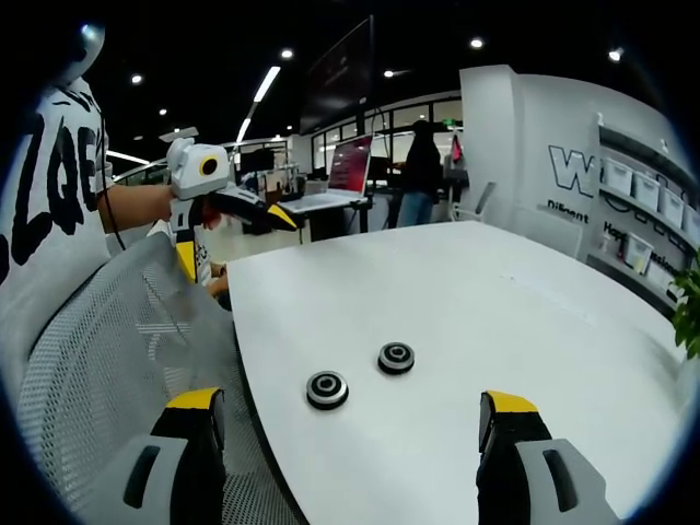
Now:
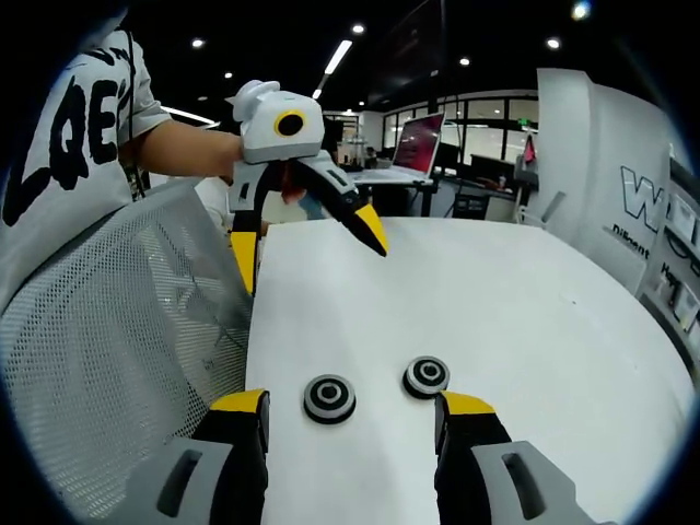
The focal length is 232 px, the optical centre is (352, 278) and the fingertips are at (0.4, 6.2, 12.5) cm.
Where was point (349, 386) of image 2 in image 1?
[340, 377]
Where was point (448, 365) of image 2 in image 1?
[411, 346]
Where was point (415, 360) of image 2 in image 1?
[384, 347]
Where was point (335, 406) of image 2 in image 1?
[333, 392]
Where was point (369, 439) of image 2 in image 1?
[364, 412]
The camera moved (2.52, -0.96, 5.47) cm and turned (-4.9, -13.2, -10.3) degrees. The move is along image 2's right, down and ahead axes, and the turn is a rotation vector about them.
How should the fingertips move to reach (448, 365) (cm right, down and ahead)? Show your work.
Same point in image 1: (411, 346)
Lens distortion: too large to triangulate
Estimated depth ~ 22.2 cm
Right of the camera ~ 10.4 cm
Down from the camera ~ 9.4 cm
Offset = (right, down, depth) - fingertips = (10.4, 9.4, 22.2) - (0.4, 6.2, 12.5) = (10.0, 3.2, 9.7) cm
Would closing now pinch that exact spot? no
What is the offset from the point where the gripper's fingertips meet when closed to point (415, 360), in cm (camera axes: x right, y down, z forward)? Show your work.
Same point in image 1: (384, 347)
Lens distortion: too large to triangulate
Estimated depth ~ 20.7 cm
Right of the camera ~ 6.0 cm
Down from the camera ~ 7.9 cm
Offset = (right, down, depth) - fingertips = (6.0, 7.9, 20.7) - (0.4, 6.2, 12.5) = (5.6, 1.7, 8.2) cm
Would closing now pinch that exact spot? no
